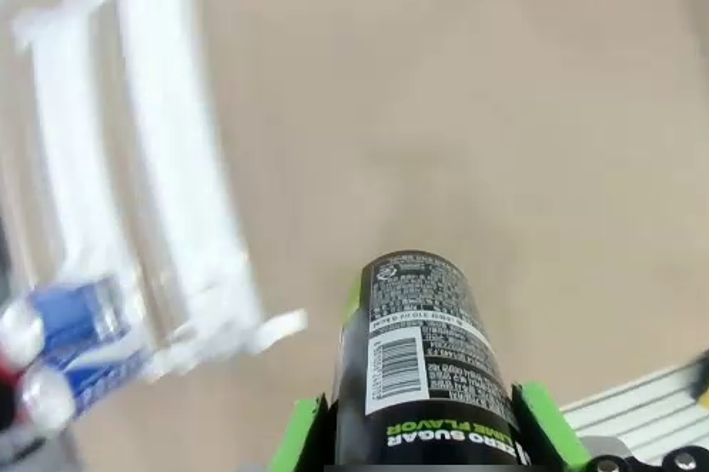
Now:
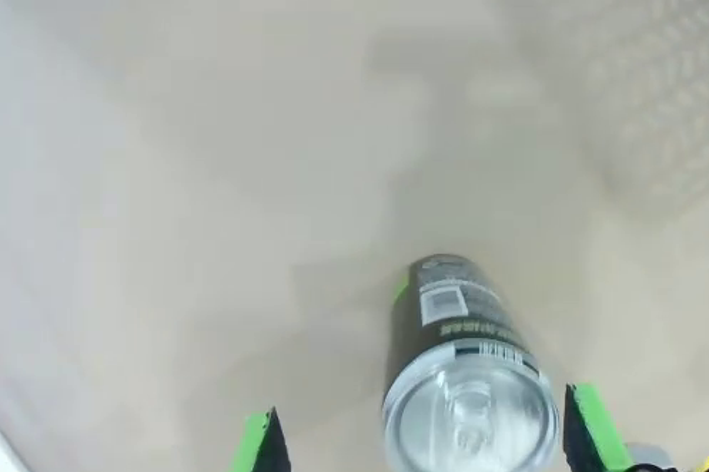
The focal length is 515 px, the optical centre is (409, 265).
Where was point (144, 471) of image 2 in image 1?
[368, 226]
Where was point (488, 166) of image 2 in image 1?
[661, 91]
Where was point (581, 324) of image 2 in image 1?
[689, 198]
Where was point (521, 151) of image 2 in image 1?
[678, 90]
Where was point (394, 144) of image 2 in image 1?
[619, 61]
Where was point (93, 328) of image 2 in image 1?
[386, 102]
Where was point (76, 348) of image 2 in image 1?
[361, 112]
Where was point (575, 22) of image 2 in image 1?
out of view
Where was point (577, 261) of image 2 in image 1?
[693, 160]
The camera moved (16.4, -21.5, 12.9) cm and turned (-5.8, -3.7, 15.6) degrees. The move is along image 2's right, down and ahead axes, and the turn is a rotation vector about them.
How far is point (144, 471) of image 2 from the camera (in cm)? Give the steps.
In image 1: (368, 226)
Lens distortion: too large to triangulate
Estimated depth ~ 30.9 cm
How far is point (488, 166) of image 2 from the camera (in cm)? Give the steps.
In image 1: (661, 91)
Lens distortion: too large to triangulate
Estimated depth ~ 26.3 cm
